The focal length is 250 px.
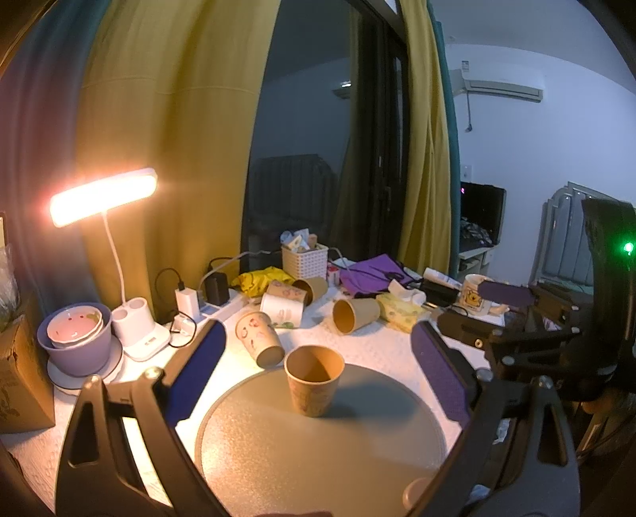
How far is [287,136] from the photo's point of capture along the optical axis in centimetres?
80.5

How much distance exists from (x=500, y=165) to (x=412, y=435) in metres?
2.21

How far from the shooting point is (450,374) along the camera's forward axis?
75 mm

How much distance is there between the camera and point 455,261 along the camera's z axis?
1.16 meters

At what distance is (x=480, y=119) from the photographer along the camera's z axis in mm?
1554

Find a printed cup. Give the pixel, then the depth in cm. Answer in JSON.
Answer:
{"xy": [260, 338], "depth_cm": 37.0}

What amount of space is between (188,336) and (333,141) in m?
1.01

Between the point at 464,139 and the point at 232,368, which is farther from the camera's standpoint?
the point at 464,139

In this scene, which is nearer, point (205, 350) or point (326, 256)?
point (205, 350)

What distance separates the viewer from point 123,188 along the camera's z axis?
0.733ft

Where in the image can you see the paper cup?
(314, 380)

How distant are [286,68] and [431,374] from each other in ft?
3.28

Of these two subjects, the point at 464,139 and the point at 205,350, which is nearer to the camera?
the point at 205,350

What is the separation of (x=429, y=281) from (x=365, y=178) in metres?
0.77

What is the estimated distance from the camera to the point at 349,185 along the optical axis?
1261mm

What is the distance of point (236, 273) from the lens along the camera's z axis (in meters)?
0.59

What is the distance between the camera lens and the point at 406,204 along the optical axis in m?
1.16

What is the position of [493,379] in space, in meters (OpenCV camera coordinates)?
(0.066, 0.045, 0.064)

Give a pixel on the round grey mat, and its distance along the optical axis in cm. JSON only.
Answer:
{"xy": [318, 449], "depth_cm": 22.8}

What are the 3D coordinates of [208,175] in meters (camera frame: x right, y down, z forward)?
(-0.215, -0.166, 0.436)
